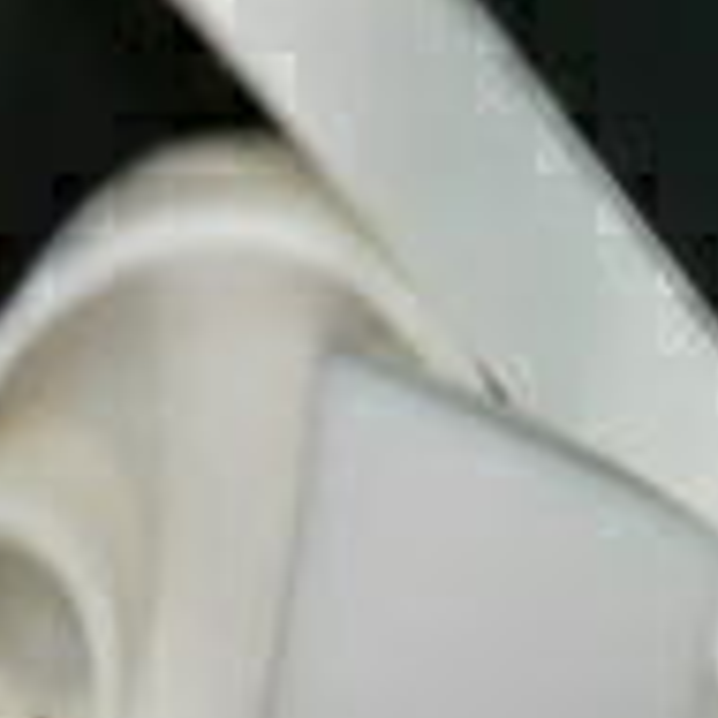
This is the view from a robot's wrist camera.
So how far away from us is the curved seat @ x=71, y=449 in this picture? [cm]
Estimated at 17.8 cm.

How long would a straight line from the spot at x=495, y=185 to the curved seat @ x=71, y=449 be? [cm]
Around 6.7 cm.

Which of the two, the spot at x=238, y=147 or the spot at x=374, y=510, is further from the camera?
The spot at x=238, y=147, it's more distant.

